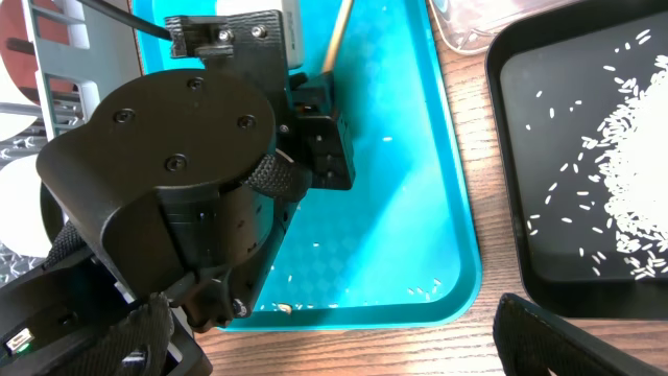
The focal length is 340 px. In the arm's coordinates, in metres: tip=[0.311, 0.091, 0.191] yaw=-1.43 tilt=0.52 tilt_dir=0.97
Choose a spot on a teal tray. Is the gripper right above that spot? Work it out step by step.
Teal tray: at (379, 241)
Going straight down, the gripper lands at: (427, 211)
Error right in the image ~ -0.039 m
Error up in the image ~ -0.029 m
Image right, in the arm's axes = (cos(yaw), sin(yaw)) = (cos(-1.43), sin(-1.43)) = (0.140, -0.990)
Image up, in the arm's axes = (-sin(yaw), cos(yaw)) = (0.990, 0.140)
Move = error right * image right + error up * image up = -0.039 * (0.140, -0.990) + (-0.029) * (0.990, 0.140) = (-0.034, 0.035) m
Goal = tip + move = (0.311, 0.091) + (-0.034, 0.035) = (0.277, 0.126) m
Distance to move = sqrt((-0.034)**2 + 0.035**2) = 0.049 m
Lined up (within 0.02 m)? 0.049 >= 0.02, so no
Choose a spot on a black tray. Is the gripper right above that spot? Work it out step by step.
Black tray: at (550, 52)
Going straight down, the gripper lands at: (427, 211)
Error right in the image ~ 0.080 m
Error up in the image ~ 0.116 m
Image right, in the arm's axes = (cos(yaw), sin(yaw)) = (cos(-1.43), sin(-1.43)) = (0.140, -0.990)
Image up, in the arm's axes = (-sin(yaw), cos(yaw)) = (0.990, 0.140)
Move = error right * image right + error up * image up = 0.080 * (0.140, -0.990) + 0.116 * (0.990, 0.140) = (0.126, -0.063) m
Goal = tip + move = (0.311, 0.091) + (0.126, -0.063) = (0.437, 0.028) m
Distance to move = sqrt(0.126**2 + (-0.063)**2) = 0.141 m
Lined up (within 0.02 m)? 0.141 >= 0.02, so no
